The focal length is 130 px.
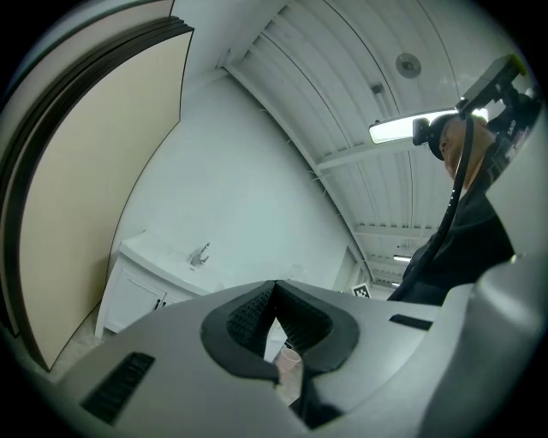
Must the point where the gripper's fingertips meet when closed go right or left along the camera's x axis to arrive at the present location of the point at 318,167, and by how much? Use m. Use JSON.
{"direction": "right", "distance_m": 0.658}

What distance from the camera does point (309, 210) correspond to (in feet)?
7.00

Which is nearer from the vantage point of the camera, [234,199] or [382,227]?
[234,199]

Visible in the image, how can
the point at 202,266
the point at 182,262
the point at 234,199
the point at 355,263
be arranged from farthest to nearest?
1. the point at 355,263
2. the point at 234,199
3. the point at 202,266
4. the point at 182,262

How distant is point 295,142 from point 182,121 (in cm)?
145.3

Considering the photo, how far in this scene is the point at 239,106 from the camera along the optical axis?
4.383 ft

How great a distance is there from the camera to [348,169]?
188.0cm

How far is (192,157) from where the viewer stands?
1077 mm

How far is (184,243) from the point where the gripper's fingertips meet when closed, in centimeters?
129.1

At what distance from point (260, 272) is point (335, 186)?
6.473 ft

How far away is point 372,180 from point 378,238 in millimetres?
1974

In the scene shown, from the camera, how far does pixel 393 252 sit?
2.99 meters

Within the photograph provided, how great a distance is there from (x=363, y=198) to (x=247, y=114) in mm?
2406

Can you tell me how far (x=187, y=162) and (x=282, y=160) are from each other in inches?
47.89

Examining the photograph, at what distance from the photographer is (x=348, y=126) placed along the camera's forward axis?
4.311 feet

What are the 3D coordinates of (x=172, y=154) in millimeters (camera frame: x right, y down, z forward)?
(-971, -615, 960)

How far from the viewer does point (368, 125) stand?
1.16m

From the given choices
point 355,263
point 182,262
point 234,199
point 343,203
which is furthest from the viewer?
point 355,263

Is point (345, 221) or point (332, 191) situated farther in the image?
point (345, 221)

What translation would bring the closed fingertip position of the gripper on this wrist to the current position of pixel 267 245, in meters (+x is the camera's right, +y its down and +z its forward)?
(-0.111, 0.286, 1.520)

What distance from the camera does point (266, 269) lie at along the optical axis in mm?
1622

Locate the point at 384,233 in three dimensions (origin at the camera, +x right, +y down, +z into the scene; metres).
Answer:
(2.404, 0.303, 2.364)

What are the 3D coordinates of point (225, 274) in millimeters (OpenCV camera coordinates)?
(-540, 593, 1293)

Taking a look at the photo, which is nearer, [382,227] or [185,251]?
[185,251]

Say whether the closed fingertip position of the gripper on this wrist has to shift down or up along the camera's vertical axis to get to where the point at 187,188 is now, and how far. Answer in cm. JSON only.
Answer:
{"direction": "up", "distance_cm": 34.5}

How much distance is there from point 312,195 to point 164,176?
2.08 metres

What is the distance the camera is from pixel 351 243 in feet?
10.90
